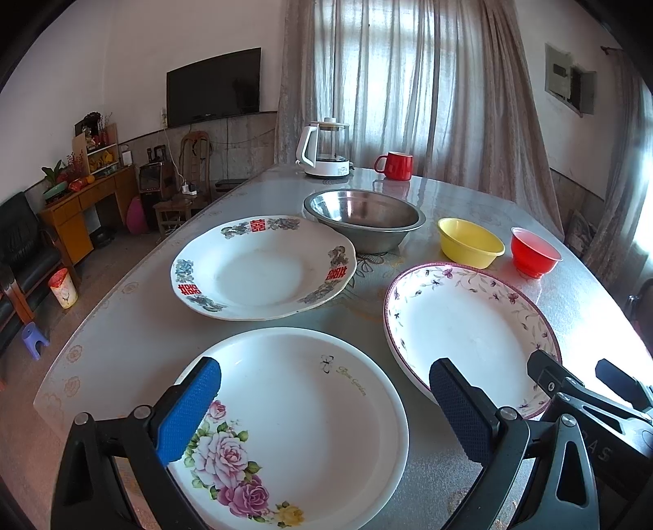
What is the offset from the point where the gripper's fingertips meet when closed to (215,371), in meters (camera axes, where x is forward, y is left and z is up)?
(-0.035, 0.046, -0.002)

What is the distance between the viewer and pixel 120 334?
19.2 centimetres

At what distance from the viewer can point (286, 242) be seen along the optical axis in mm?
312

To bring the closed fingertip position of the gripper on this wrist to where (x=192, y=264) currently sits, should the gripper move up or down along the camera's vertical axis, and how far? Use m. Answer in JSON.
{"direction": "up", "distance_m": 0.057}

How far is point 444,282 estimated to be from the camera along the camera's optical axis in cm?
27.0

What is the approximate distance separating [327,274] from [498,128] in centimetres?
192.7

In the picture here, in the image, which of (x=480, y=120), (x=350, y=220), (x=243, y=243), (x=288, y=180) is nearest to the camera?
(x=243, y=243)

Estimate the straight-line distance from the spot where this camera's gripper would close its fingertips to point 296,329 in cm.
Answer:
5.5

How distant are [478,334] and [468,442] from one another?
18.7 centimetres

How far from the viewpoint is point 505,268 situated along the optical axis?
334 mm

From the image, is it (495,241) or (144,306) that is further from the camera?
(495,241)

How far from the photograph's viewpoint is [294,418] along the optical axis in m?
0.148

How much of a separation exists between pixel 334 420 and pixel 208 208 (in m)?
0.471

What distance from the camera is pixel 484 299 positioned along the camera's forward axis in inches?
10.09

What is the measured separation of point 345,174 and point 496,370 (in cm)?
63.1

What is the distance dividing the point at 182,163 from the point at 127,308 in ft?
7.477

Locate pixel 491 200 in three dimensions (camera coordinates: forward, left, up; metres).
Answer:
(0.683, -0.570, 0.288)

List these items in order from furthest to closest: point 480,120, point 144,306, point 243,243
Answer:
point 480,120 → point 243,243 → point 144,306

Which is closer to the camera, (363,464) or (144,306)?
(363,464)

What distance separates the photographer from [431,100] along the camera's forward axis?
1.314 m

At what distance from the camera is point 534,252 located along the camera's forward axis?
0.948 ft

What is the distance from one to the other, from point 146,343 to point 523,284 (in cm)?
49.6

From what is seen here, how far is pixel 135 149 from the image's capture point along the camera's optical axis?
1.823 m

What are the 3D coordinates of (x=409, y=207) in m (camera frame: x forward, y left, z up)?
(0.362, -0.133, 0.121)

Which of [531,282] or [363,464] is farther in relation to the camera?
[531,282]

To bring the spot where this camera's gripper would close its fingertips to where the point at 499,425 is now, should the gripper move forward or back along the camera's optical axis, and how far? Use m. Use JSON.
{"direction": "back", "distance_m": 0.076}

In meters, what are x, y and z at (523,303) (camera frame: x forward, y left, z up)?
(0.229, -0.237, -0.022)
